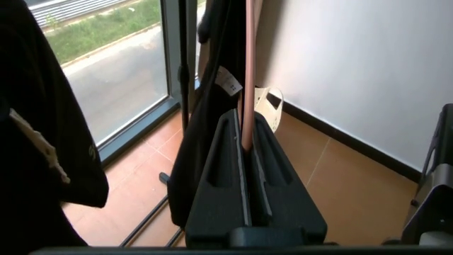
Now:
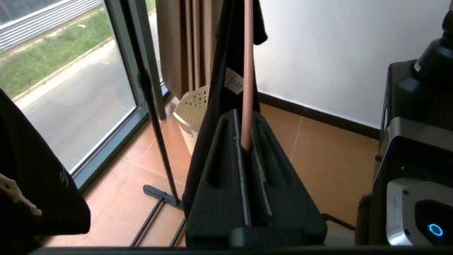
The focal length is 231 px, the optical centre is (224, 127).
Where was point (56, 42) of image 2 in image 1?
[106, 20]
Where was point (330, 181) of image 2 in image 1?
[347, 210]
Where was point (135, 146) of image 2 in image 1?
[159, 133]
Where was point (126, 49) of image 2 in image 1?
[169, 39]
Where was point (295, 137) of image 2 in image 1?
[318, 157]
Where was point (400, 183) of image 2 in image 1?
[436, 237]
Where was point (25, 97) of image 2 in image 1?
[69, 66]
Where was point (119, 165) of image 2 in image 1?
[141, 148]
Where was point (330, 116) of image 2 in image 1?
[360, 143]
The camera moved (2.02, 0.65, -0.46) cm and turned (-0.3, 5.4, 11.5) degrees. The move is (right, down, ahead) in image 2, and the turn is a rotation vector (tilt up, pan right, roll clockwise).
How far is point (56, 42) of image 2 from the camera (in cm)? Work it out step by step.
Match in image 1: (106, 20)
Lens distortion: small
Without the rotation = (106, 20) rotated by (0.3, -5.4, -11.5) degrees = (56, 42)
Parallax in x = 56 - 56 = 0 px, too small to triangulate
Estimated depth ≈ 93.9 cm
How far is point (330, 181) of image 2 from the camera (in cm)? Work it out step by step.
Match in image 1: (347, 210)
Lens distortion: small
Without the rotation = (347, 210) rotated by (0.3, -5.4, -11.5) degrees = (333, 182)
Parallax in x = 333 - 330 = 3 px, too small to triangulate
Estimated depth ≈ 127.7 cm
